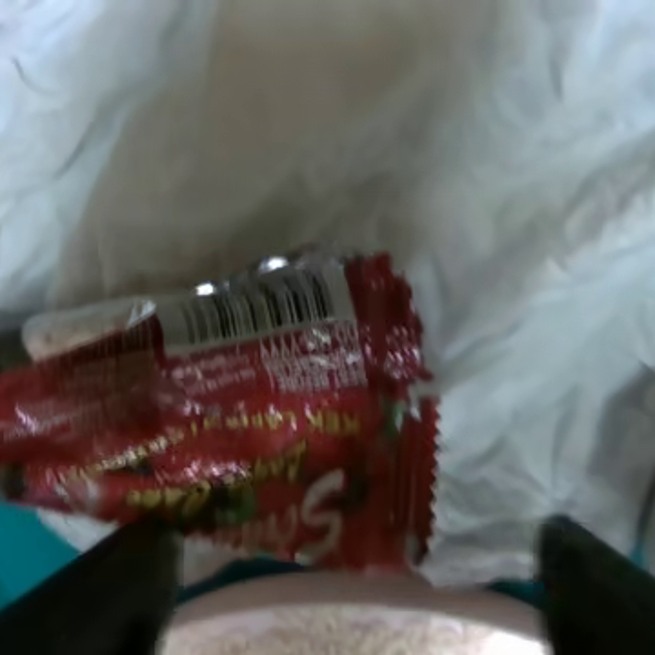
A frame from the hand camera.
**Moving forward 67 mm along where it's aimed, does the hand stay short of the crumpled white napkin at (x=379, y=164)?**
no

**On which side, left or right, of the fingers is the red snack wrapper at (x=142, y=428)?**
left

**Shift the hand to face the crumpled white napkin at (x=379, y=164): how much over and up or down, in mm?**
right 4 mm, up 52 mm

**Report the distance the red snack wrapper at (x=142, y=428) lies ahead of the fingertips along the gripper's heading. (Unit: mm)**
7 mm

